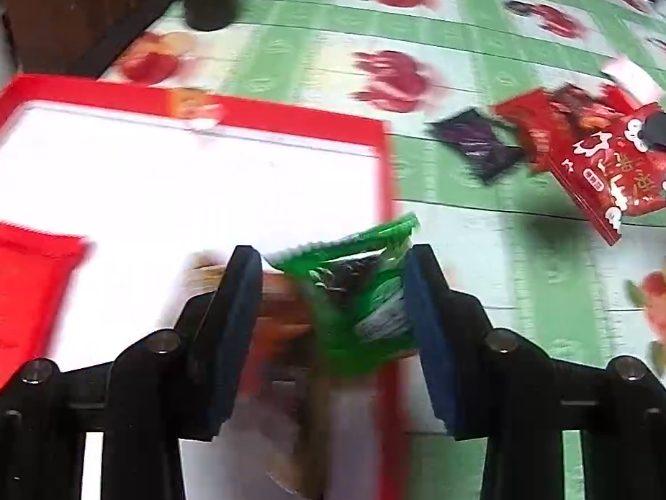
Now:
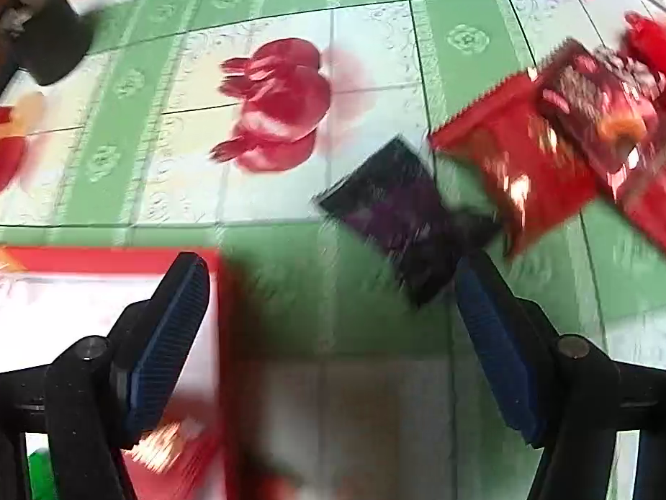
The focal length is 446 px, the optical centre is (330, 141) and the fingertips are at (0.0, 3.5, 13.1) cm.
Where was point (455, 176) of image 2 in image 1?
[502, 132]
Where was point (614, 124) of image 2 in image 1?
[589, 120]
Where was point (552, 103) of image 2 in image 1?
[556, 107]
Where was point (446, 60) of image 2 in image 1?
[493, 85]
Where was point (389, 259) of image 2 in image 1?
[473, 154]
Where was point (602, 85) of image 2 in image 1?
[584, 103]
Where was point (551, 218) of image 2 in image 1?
[554, 157]
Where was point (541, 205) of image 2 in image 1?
[550, 148]
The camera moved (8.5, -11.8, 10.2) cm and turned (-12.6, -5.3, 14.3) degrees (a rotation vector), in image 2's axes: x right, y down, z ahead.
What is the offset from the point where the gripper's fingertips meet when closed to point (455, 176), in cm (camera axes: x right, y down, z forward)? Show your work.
In image 1: (502, 132)
Lens distortion: small
Corrected for the turn = (502, 132) rotated by (12.6, 5.3, -14.3) degrees = (538, -22)
Parallax in y = -22 − 176 = -198 px
Pixels from centre = -22 − 141 = -163 px
Depth = (focal length × move down − pixels from centre × move ahead) / parallax = (446 × (-11.8) − (-163) × 10.2) / (-198) = (-5262.8 − (-1662.6)) / (-198) = -3600.2 / (-198) = 18.2 cm
Right of the camera ≈ 5.3 cm
Down from the camera ≈ 1.4 cm
Offset = (right, down, depth) − fingertips = (5.3, 1.4, 18.2) − (0.0, 3.5, 13.1) = (5.3, -2.1, 5.1) cm
If I closed now, would that point be between the fingertips? no
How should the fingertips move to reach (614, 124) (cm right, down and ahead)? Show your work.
In image 1: (589, 120)
Lens distortion: too large to triangulate
Estimated depth ≈ 15.3 cm
Right of the camera ≈ 11.4 cm
Down from the camera ≈ -0.7 cm
Offset = (right, down, depth) − fingertips = (11.4, -0.7, 15.3) − (0.0, 3.5, 13.1) = (11.4, -4.2, 2.2) cm
If I closed now, would that point be between the fingertips? no
